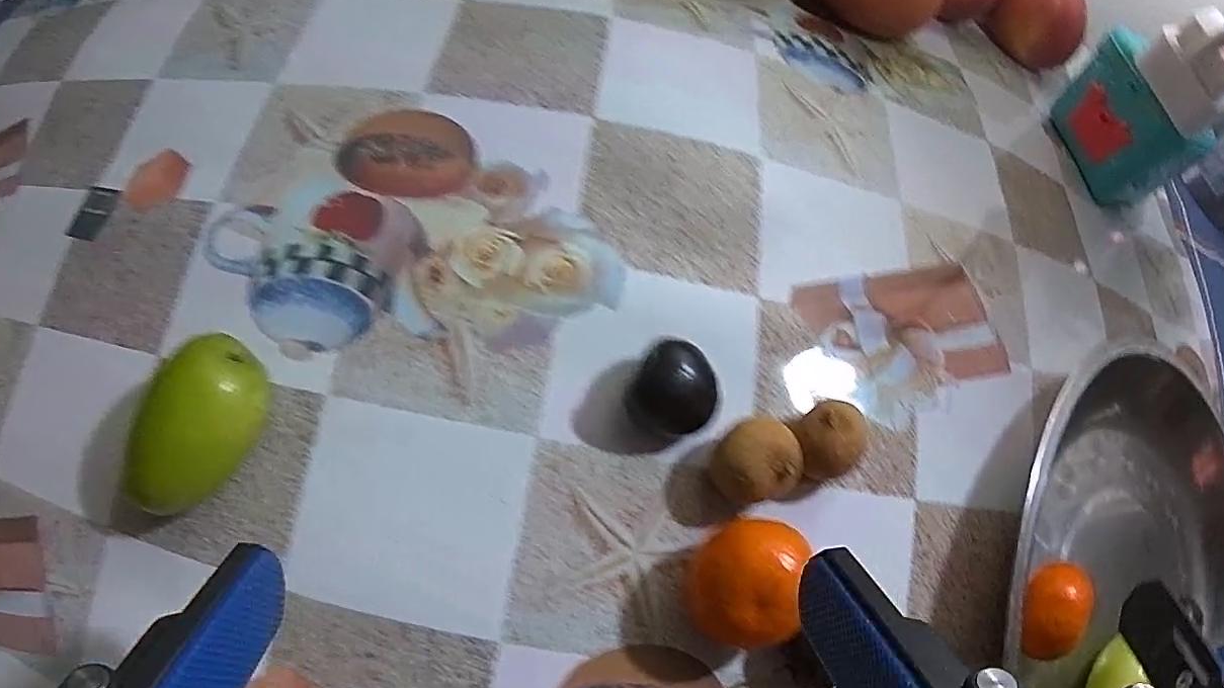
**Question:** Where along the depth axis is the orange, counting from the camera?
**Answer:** Around 14.5 centimetres

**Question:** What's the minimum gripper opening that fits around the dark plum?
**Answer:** Around 2.7 centimetres

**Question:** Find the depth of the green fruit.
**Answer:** Around 14.9 centimetres

